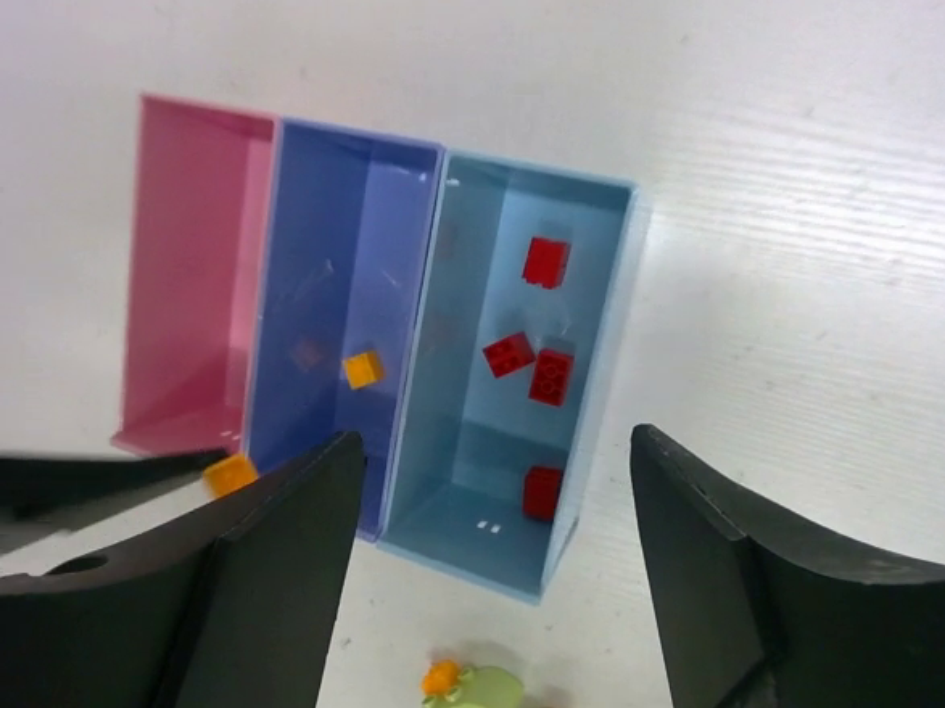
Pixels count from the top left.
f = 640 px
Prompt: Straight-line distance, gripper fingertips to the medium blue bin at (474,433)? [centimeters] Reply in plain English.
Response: Distance from the fingertips to the medium blue bin at (474,433): 18.0 cm.

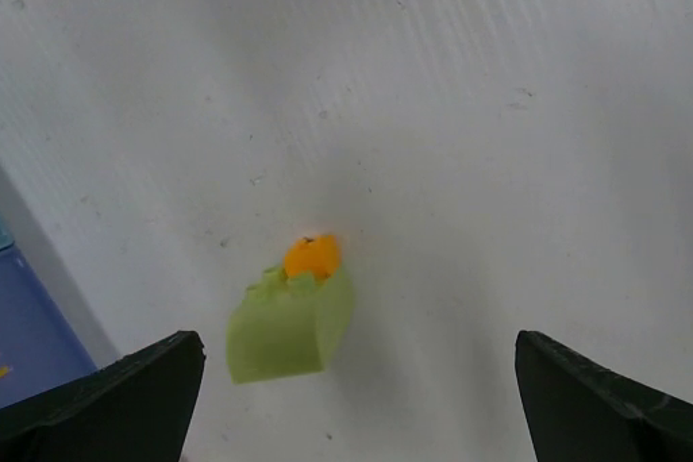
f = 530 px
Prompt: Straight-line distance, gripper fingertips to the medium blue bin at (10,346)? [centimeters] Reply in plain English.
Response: Distance from the fingertips to the medium blue bin at (10,346): 14.0 cm.

